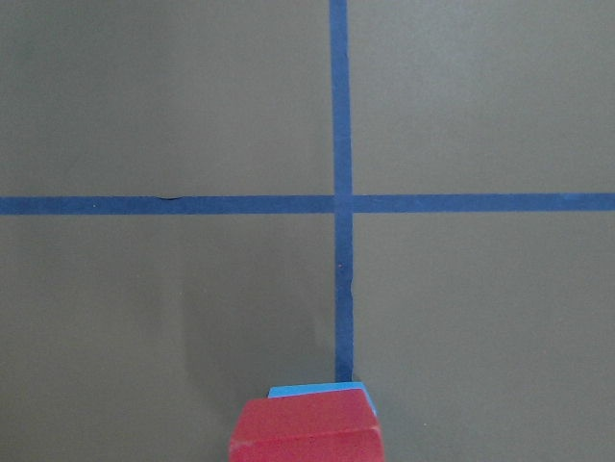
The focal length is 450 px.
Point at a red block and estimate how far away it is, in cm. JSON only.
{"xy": [332, 425], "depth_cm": 15.7}
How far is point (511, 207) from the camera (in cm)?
24.6
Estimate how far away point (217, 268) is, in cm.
24.3
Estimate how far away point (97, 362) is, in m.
0.240
